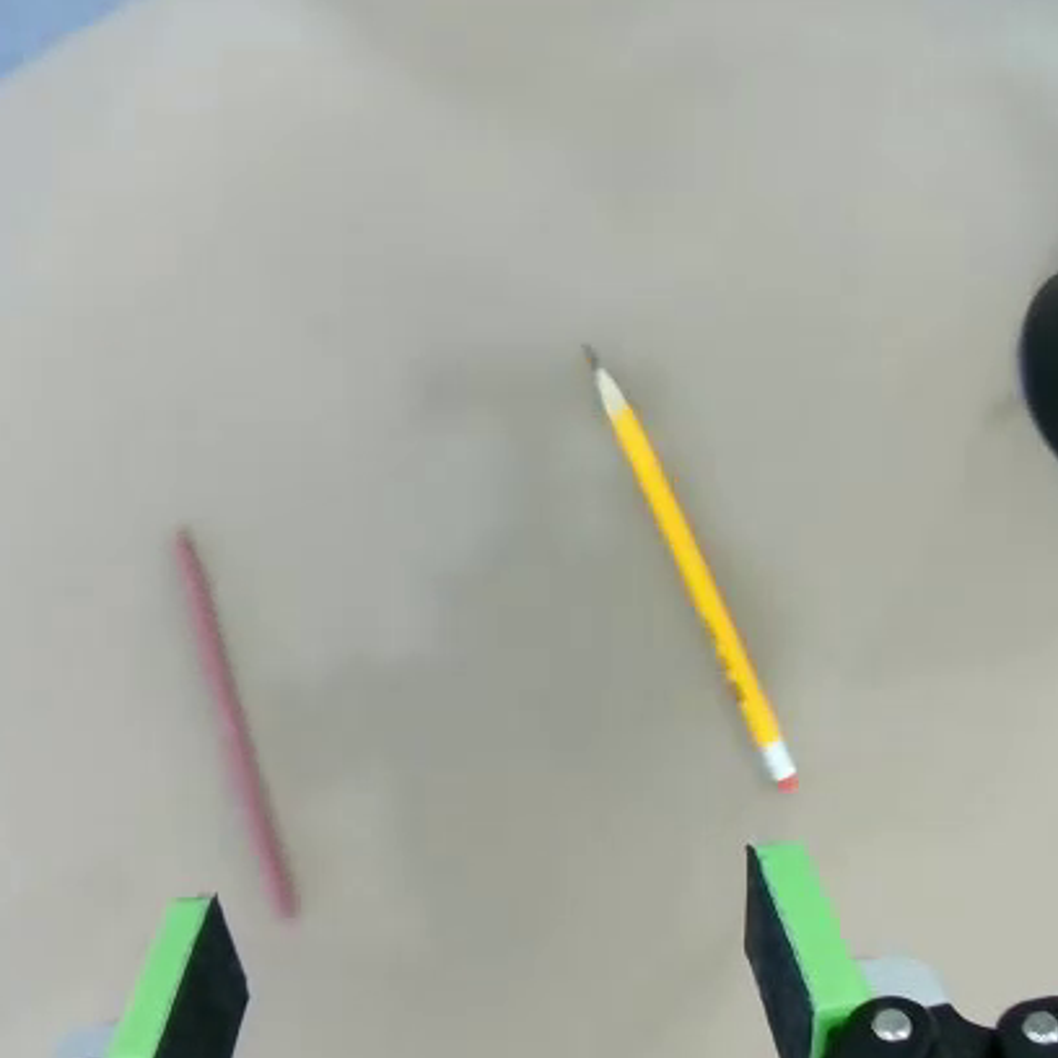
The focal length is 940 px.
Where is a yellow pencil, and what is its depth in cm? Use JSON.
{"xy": [659, 496], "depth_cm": 29.4}
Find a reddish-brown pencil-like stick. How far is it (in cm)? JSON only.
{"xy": [203, 621], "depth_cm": 31.2}
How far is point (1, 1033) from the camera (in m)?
0.342
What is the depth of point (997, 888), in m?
0.305
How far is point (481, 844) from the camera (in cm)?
31.7
